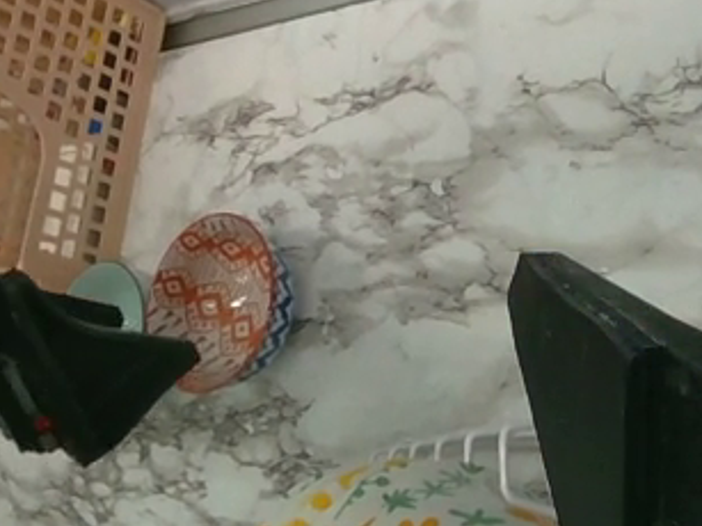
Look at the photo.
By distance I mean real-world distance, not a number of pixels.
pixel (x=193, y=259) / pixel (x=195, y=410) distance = 0.109 m.
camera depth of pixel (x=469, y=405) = 0.520 m.
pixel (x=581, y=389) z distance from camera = 0.120 m.
